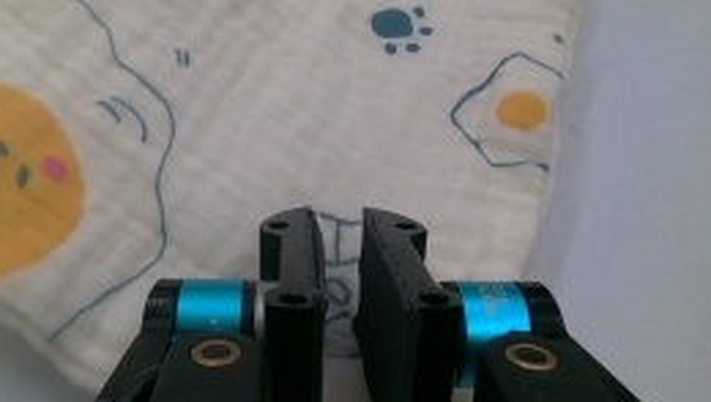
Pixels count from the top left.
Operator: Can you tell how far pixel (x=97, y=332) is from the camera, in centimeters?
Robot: 8.6
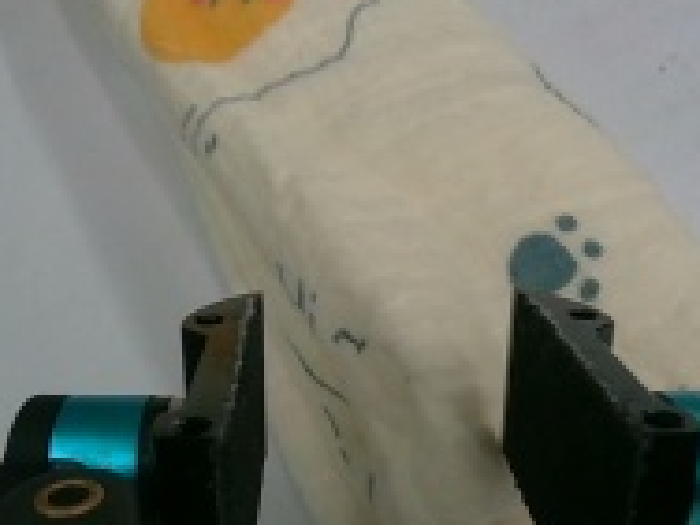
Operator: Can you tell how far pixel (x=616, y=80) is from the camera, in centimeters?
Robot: 18.7
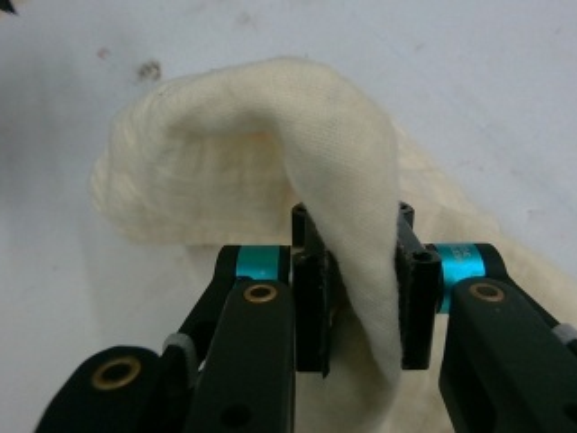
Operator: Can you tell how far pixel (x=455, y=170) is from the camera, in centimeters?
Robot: 17.6
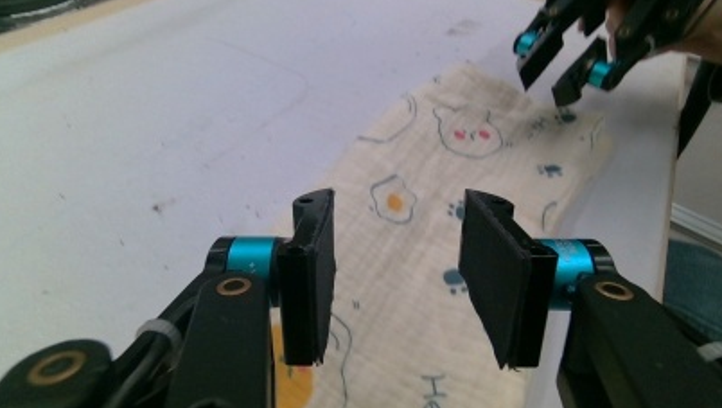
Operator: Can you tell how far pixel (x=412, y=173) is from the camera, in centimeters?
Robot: 25.9
